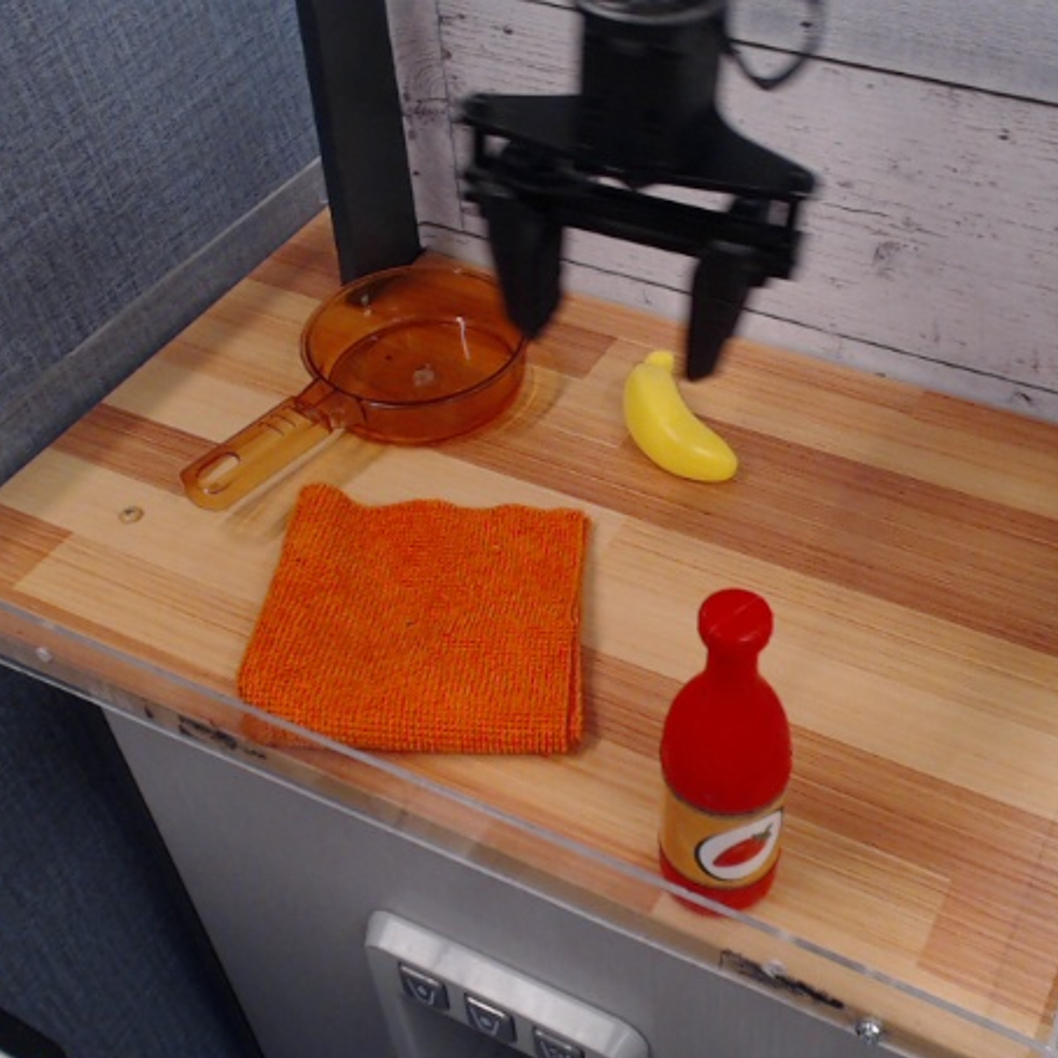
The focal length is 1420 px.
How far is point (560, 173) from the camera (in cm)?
41.6
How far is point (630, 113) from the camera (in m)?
0.371
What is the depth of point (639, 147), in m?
0.377
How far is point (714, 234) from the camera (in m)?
0.394
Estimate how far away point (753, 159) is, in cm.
38.8
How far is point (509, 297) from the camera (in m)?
0.424
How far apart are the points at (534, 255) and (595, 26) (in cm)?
8.0
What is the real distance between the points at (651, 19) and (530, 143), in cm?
5.9
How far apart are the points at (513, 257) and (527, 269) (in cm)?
0.5
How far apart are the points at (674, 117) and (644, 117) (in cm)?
0.8
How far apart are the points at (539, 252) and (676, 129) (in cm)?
6.5
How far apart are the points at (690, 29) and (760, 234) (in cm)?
6.3
